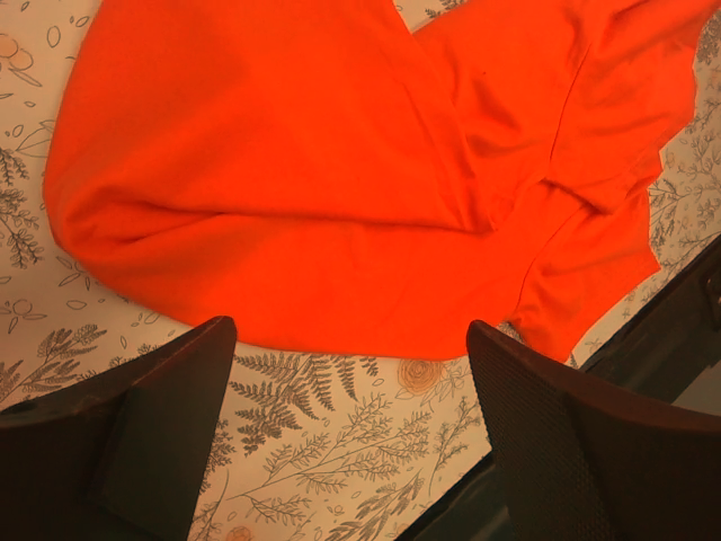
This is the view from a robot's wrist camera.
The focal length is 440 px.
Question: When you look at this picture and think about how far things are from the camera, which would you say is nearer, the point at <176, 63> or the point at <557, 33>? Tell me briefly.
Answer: the point at <176, 63>

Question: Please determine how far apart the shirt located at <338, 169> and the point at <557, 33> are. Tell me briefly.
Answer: Somewhere around 18.5cm.

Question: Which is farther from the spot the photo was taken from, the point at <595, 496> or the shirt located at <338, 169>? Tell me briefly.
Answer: The shirt located at <338, 169> is more distant.

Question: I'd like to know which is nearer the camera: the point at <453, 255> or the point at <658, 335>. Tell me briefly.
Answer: the point at <453, 255>

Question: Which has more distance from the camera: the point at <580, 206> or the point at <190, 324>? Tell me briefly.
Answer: That would be the point at <580, 206>.

